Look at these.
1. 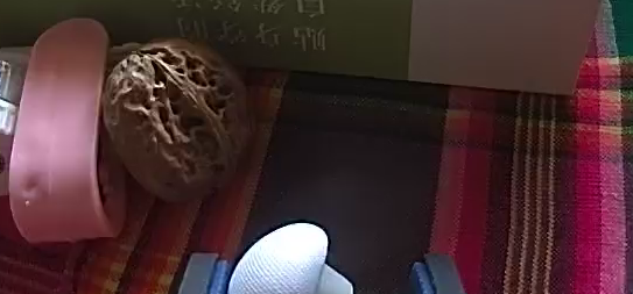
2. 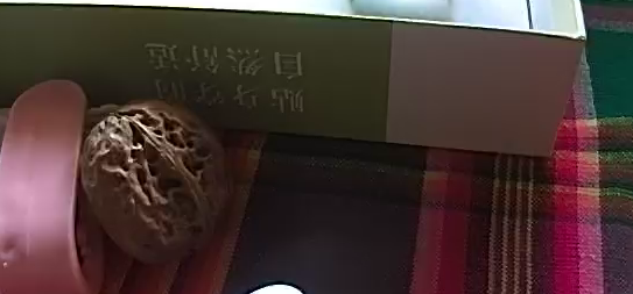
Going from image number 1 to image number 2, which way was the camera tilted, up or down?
up

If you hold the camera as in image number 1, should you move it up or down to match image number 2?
up

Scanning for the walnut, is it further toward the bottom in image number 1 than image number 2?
no

